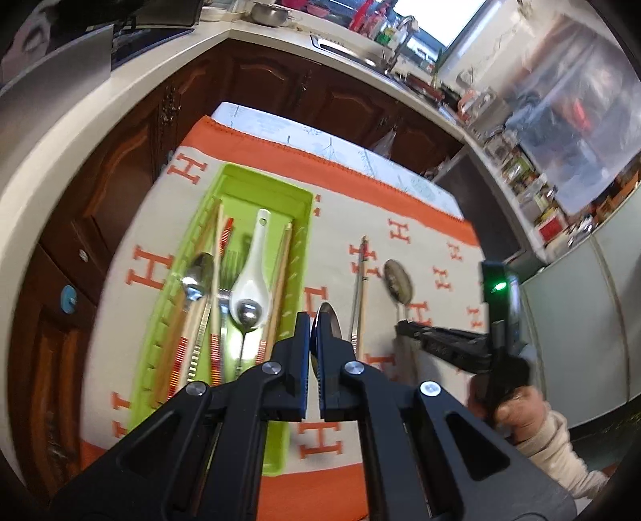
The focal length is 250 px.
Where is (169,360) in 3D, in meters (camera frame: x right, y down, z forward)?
(-0.124, 0.093, 0.171)

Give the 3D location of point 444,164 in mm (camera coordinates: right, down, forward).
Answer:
(639, -429, 1029)

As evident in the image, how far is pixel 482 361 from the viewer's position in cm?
15.5

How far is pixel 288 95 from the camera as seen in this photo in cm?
77.1

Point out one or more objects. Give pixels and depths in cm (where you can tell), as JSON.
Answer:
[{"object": "metal spoon", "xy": [335, 325]}, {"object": "green tray", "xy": [298, 256], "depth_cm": 25.4}, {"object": "white soup spoon", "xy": [253, 276], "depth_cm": 24.6}]

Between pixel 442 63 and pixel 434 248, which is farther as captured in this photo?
pixel 442 63

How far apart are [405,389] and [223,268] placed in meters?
0.22

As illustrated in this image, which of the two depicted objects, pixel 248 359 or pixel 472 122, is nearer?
pixel 248 359

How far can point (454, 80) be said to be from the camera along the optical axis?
3.580 ft

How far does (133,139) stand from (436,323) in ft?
1.94

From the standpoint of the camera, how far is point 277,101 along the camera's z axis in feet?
2.58

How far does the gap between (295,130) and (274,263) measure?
0.32 metres

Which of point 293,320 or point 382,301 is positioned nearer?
point 293,320

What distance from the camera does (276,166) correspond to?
365mm

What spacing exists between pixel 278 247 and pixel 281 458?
224 mm

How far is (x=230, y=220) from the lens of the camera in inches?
10.85

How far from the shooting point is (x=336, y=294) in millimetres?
291

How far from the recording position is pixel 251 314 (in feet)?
0.75
